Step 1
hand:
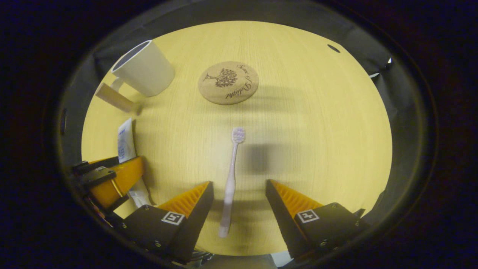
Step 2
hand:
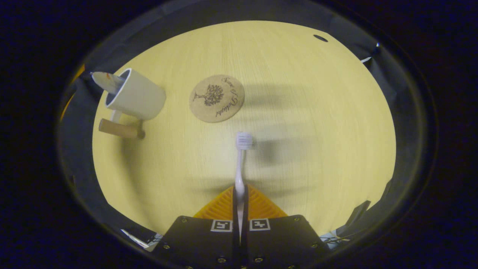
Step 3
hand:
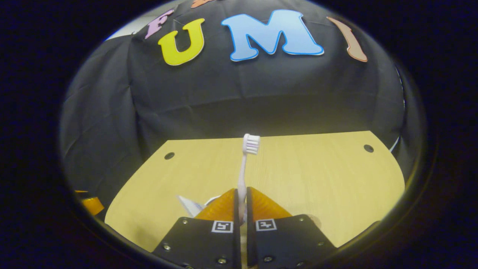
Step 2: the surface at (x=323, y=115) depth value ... 20.2 centimeters.
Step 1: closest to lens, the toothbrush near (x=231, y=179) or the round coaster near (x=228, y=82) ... The toothbrush.
